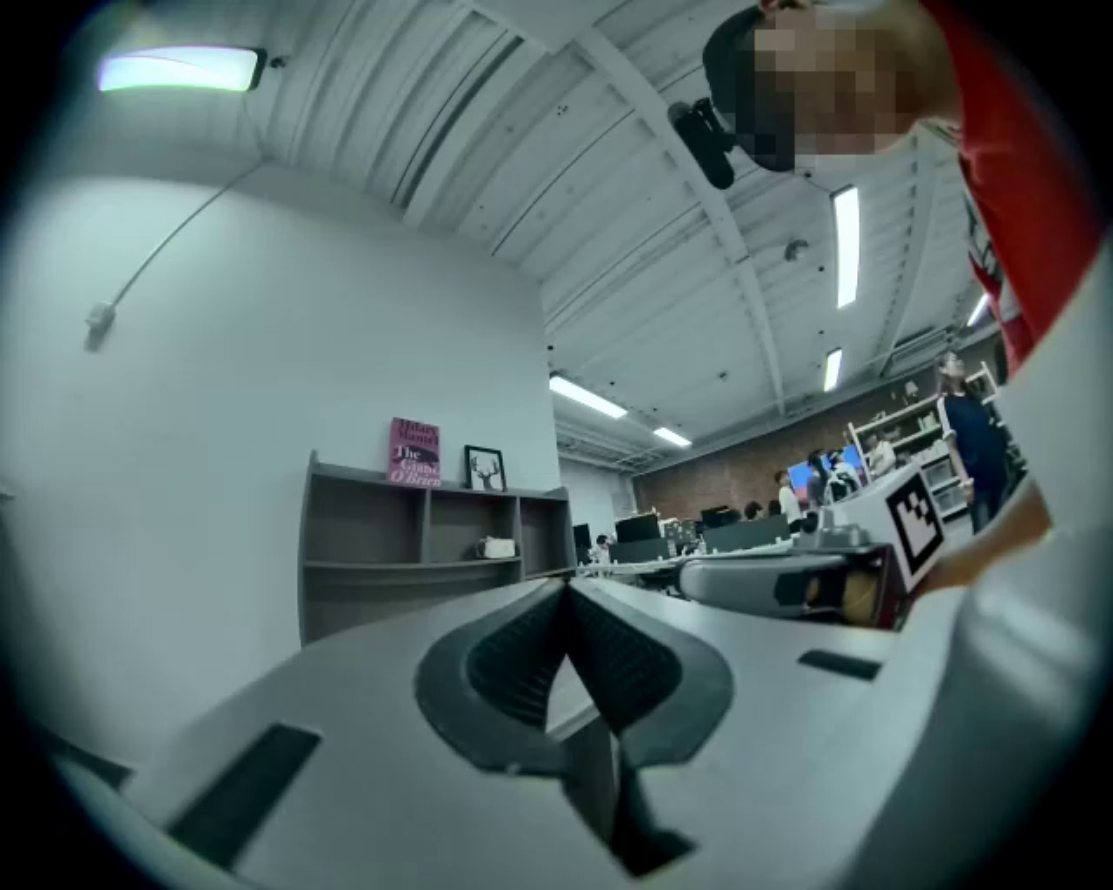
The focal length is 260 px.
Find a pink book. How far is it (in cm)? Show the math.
Pixel: (413, 451)
Endpoints: (390, 451), (439, 451)
Apparent size = 439 - 390 = 49 px
Physical size ≈ 15.1 cm
Depth = focal length * physical size / apparent size = 260 * 15.1 / 49 = 80.1 cm
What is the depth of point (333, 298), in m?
0.73
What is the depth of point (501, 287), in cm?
148.0
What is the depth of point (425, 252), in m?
1.13
